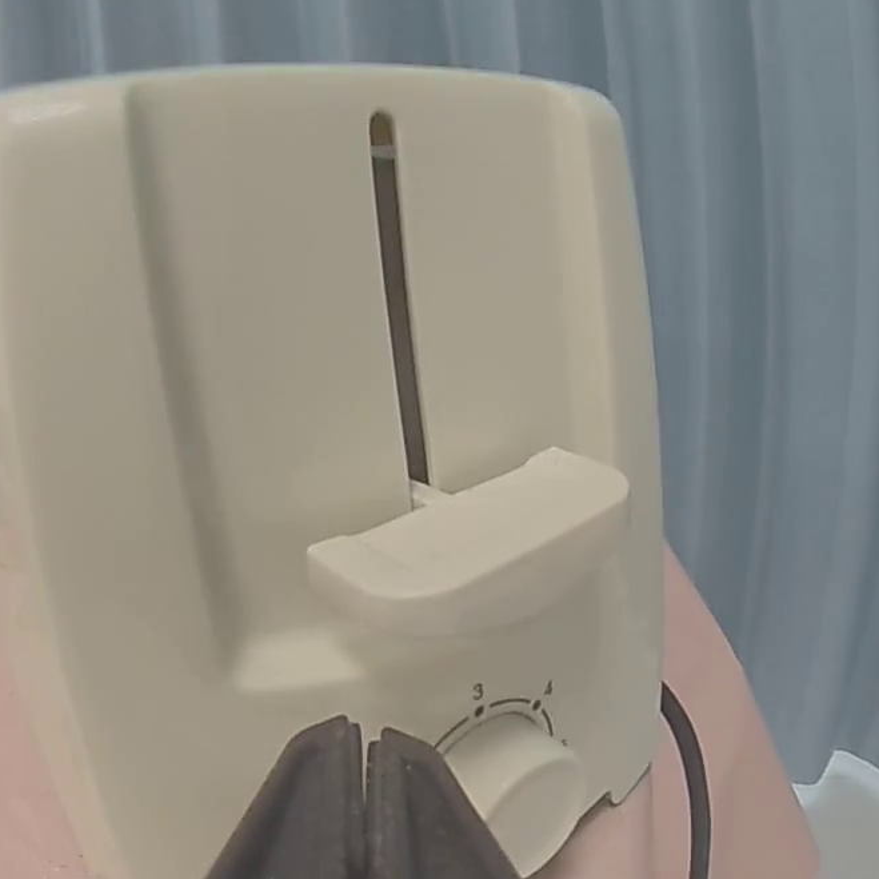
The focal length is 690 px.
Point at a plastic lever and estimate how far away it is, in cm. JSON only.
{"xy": [467, 556], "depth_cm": 9.6}
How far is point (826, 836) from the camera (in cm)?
79.6
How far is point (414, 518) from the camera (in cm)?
10.3
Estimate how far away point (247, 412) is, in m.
0.092
